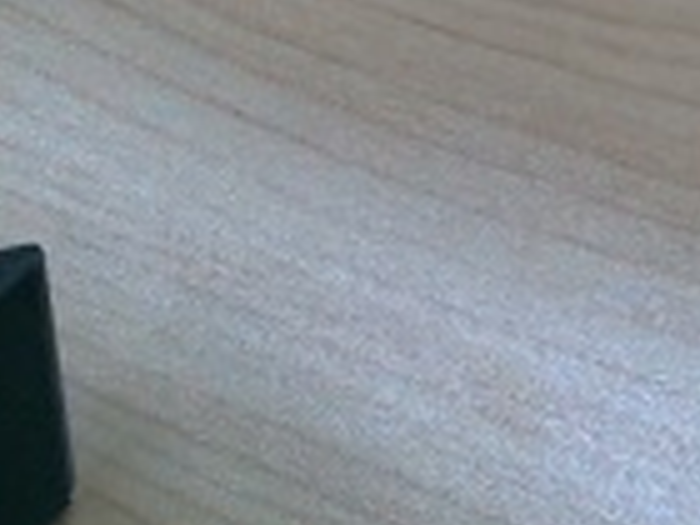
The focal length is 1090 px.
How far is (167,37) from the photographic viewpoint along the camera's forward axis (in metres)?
0.121

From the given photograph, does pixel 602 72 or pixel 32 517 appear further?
pixel 602 72

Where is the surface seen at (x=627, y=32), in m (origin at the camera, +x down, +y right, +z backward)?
(-0.025, 0.030, -0.115)

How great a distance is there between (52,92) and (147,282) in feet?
0.084

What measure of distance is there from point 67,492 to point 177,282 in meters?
0.022

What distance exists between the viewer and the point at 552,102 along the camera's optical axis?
0.368 feet

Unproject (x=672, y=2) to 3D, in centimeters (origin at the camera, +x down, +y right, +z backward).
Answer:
(-2.9, 3.6, -11.6)

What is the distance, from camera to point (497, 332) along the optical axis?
0.337ft

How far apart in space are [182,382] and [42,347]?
2.2 centimetres

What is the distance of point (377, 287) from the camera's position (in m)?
0.106

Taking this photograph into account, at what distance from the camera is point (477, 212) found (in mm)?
108

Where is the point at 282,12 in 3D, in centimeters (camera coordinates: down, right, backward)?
(-2.8, -0.7, -12.1)

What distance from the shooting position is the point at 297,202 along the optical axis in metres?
0.111

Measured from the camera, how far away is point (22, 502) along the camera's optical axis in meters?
0.083

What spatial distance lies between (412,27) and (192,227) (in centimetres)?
3.2

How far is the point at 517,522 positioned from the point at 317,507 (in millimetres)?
18

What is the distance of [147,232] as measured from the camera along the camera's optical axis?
11.2 centimetres

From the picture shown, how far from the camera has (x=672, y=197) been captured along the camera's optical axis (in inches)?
4.17
